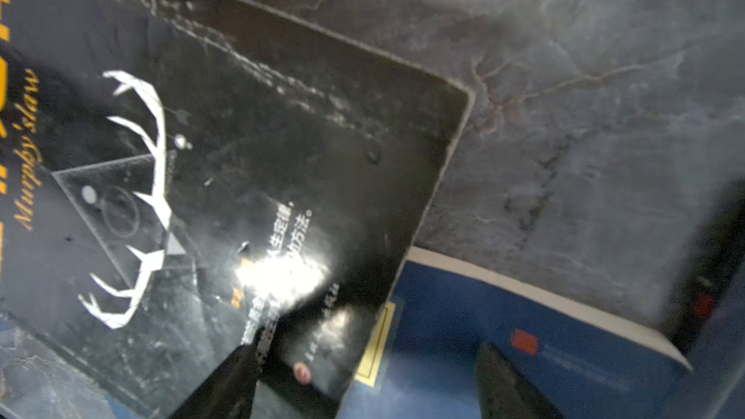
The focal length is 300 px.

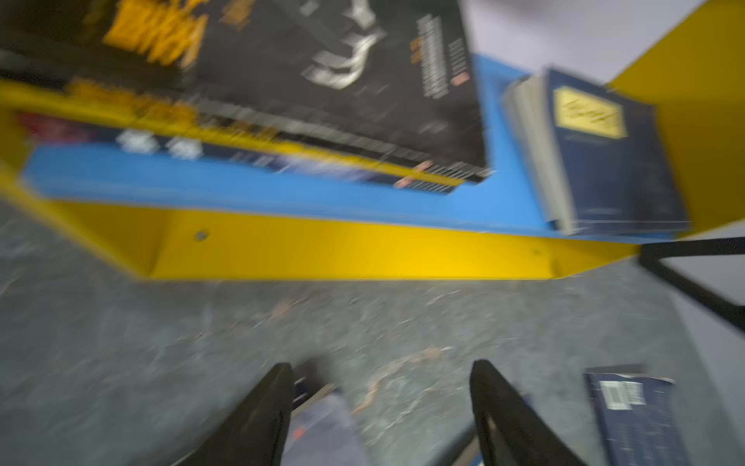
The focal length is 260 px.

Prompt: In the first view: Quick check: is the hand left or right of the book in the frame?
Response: right

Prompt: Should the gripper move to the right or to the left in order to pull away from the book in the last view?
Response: left

